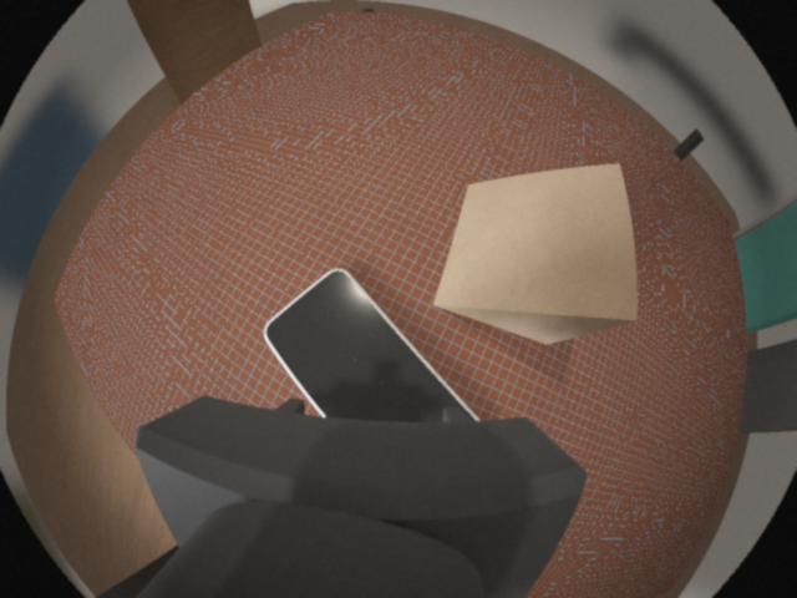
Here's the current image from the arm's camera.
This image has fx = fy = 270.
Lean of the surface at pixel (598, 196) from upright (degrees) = 46 deg
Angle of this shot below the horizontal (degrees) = 74 deg
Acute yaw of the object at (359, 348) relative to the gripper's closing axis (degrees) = 47 deg
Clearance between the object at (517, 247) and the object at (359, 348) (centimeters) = 3.1 cm
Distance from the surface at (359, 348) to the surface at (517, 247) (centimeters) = 12.2 cm
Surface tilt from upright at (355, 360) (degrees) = 90 deg
